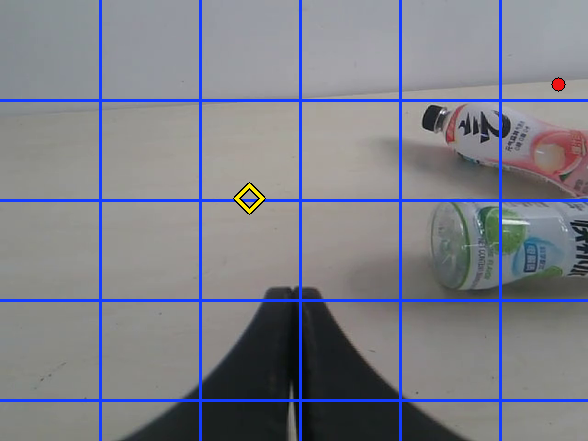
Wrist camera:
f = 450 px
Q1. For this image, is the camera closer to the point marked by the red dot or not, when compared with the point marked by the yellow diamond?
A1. no

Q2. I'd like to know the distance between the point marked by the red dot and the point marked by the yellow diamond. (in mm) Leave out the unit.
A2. 559

